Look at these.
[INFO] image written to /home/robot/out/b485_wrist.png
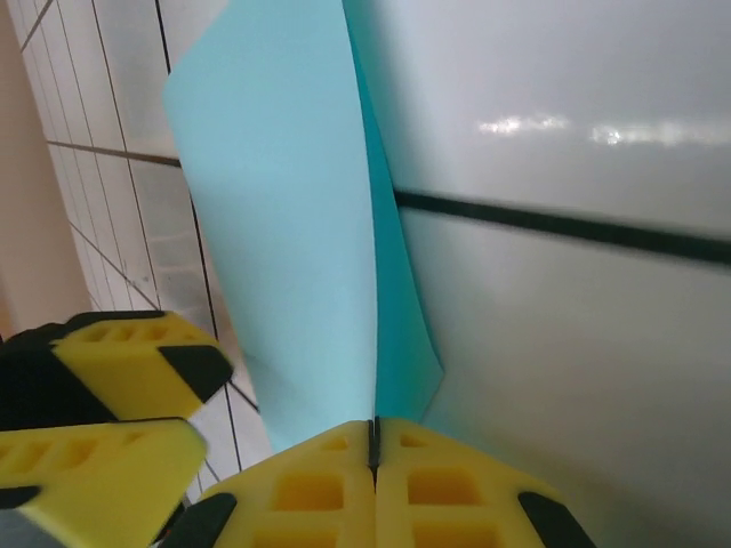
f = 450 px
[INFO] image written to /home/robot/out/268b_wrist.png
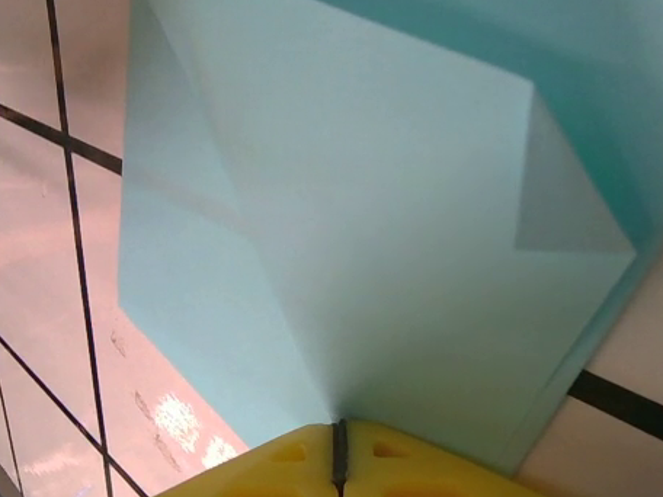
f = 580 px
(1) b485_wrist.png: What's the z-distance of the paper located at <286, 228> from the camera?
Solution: 12.9 centimeters.
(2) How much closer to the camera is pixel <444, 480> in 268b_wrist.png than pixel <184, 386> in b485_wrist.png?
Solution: 9.4 centimeters.
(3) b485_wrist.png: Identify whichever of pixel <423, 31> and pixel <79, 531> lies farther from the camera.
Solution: Pixel <79, 531>.
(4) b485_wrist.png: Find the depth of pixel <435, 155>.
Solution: 8.1 centimeters.
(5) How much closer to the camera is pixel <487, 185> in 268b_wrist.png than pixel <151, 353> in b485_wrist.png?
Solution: 9.2 centimeters.
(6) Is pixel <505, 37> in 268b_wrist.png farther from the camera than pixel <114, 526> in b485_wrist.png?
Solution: No.
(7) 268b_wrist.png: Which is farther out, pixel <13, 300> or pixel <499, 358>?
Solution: Pixel <13, 300>.
